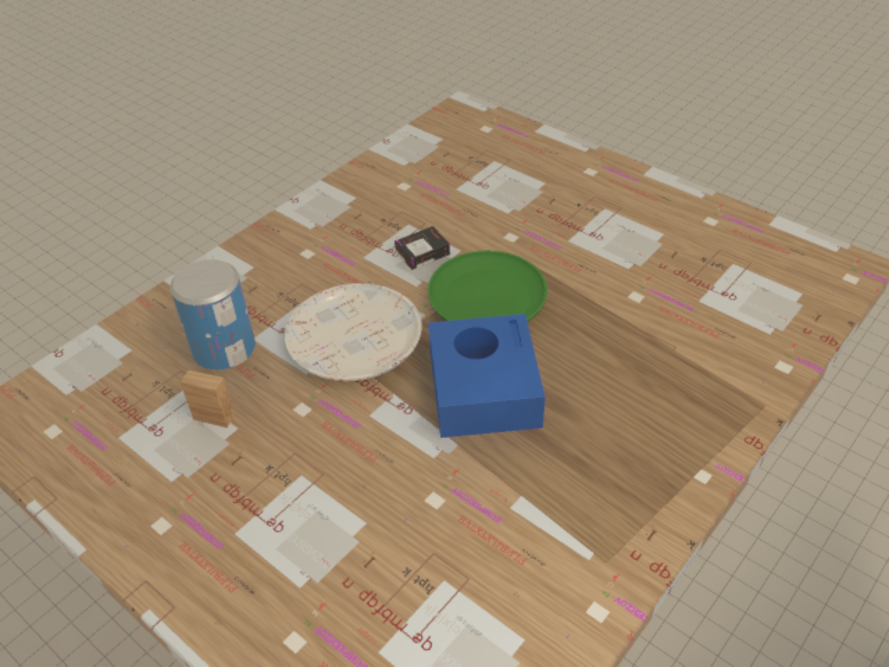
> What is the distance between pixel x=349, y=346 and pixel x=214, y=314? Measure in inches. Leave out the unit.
6.3
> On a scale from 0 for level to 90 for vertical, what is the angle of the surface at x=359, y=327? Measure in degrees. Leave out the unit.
0
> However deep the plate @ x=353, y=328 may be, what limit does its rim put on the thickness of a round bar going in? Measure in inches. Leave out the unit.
5.9
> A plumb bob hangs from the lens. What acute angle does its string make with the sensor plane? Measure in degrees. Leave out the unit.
45
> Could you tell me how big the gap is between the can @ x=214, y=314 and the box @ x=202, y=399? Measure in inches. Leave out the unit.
2.1
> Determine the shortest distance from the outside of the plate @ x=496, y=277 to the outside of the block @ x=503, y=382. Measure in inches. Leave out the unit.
0.5
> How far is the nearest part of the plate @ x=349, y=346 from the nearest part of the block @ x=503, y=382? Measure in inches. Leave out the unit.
0.5
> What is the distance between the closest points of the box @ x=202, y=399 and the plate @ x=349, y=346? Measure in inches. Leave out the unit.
3.4
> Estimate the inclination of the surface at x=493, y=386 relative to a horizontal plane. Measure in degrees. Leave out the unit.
0
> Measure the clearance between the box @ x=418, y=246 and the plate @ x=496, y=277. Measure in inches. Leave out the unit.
1.0
